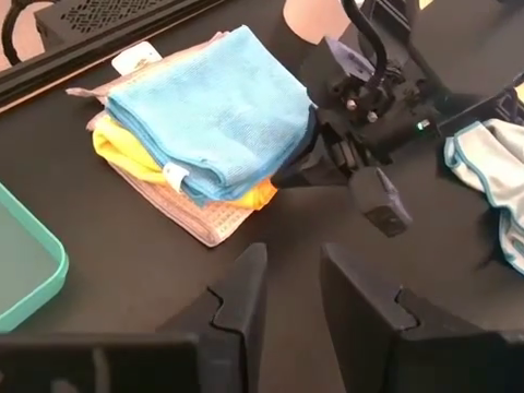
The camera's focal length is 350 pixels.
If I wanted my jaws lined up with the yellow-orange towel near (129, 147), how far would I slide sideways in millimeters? 130 millimetres left
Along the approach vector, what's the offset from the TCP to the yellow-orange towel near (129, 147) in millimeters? 215 millimetres
